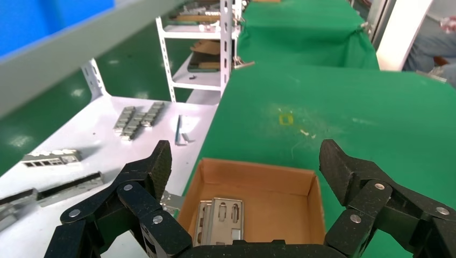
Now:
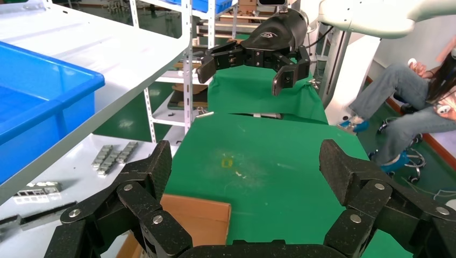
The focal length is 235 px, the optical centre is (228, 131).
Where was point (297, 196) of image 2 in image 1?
[393, 160]
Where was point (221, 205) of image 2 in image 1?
[301, 173]
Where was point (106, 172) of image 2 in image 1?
[131, 138]
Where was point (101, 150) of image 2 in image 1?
[123, 112]
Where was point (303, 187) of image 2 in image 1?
[397, 148]
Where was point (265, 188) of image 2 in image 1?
[346, 151]
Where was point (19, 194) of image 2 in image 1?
[33, 164]
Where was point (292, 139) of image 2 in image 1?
[363, 89]
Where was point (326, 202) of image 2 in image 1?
[437, 168]
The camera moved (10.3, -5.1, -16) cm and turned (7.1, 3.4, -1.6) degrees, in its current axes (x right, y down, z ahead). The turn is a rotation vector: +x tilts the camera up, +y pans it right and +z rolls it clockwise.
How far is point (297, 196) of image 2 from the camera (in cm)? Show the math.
In image 1: (393, 160)
Lens distortion: small
Without the rotation = (393, 160) rotated by (-7.1, -3.4, 1.6) degrees = (375, 193)
Parallax in x = 375 − 297 = 78 px
Pixels from centre = 375 − 228 = 147 px
Depth = (focal length × move right − pixels from centre × move ahead) / parallax = (235 × 10.3 − 147 × (-16)) / 78 = (2420.5 − (-2352)) / 78 = 4772.5 / 78 = 61.2 cm
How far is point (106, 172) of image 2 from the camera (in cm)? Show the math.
In image 1: (131, 138)
Lens distortion: small
Without the rotation = (131, 138) rotated by (-7.1, -3.4, 1.6) degrees = (112, 165)
Parallax in y = 165 − 172 = -7 px, too small to triangulate
Estimated depth ≈ 80.3 cm
